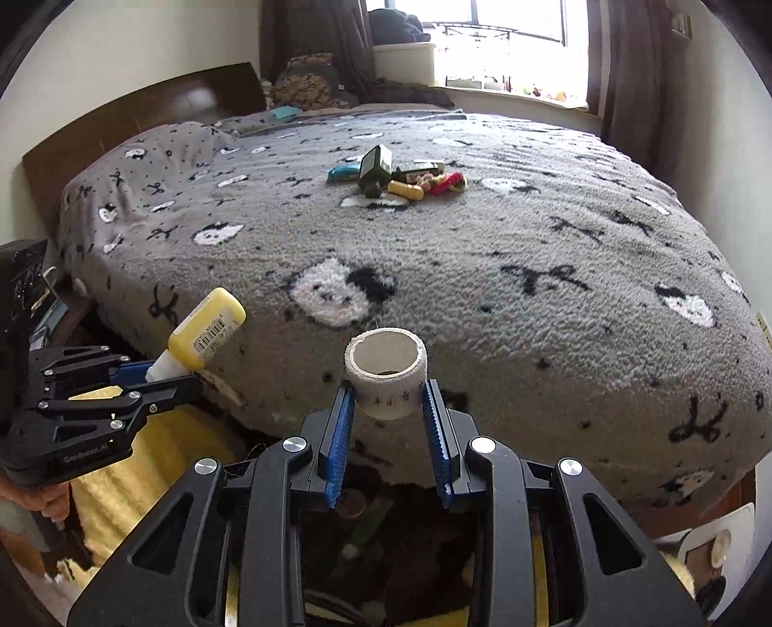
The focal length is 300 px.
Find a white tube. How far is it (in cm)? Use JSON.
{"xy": [387, 362], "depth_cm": 12.9}
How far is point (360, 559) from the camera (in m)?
0.412
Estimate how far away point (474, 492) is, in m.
0.061
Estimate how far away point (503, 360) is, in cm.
19.9
